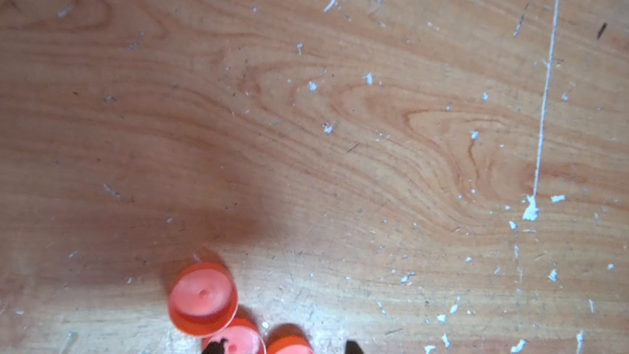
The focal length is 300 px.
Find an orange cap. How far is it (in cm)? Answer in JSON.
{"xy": [202, 300], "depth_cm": 12.1}
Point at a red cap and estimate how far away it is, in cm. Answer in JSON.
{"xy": [244, 346], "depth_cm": 12.8}
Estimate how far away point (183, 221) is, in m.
0.119
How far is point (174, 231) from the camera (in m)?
0.119
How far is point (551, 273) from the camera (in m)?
0.179
